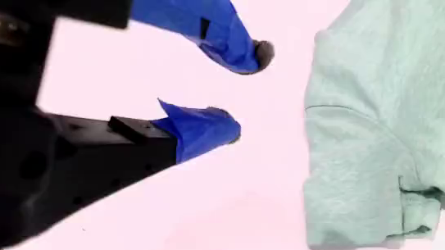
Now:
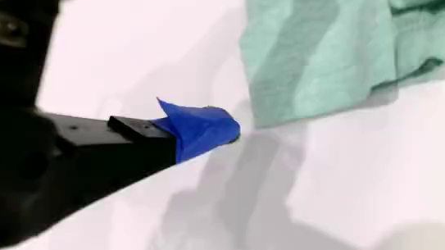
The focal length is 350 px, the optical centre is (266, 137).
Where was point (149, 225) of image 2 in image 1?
[218, 233]
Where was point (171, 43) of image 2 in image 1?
[241, 107]
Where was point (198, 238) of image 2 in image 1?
[259, 238]
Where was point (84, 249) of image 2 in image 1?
out of view
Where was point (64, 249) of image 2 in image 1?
out of view
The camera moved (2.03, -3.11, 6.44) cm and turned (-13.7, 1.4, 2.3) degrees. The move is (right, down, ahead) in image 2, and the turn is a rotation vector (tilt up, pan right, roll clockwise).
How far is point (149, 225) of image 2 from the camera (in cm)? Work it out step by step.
Same point in image 1: (218, 233)
Lens distortion: too large to triangulate
Estimated depth ≈ 16.5 cm
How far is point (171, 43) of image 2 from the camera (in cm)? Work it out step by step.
Same point in image 1: (241, 107)
Lens distortion: too large to triangulate
Estimated depth ≈ 17.4 cm
